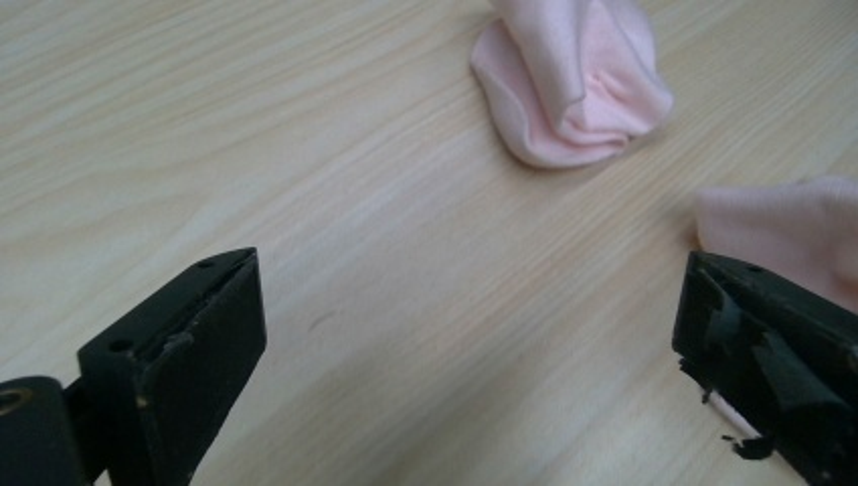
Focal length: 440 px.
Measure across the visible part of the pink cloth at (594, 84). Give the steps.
Actual span: about 6.9 cm
Edge pixels: (482, 84), (664, 84)
Span in pixels = 664 - 482 = 182 px
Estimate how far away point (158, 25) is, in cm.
17.3
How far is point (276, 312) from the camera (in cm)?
13.3
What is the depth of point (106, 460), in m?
0.058
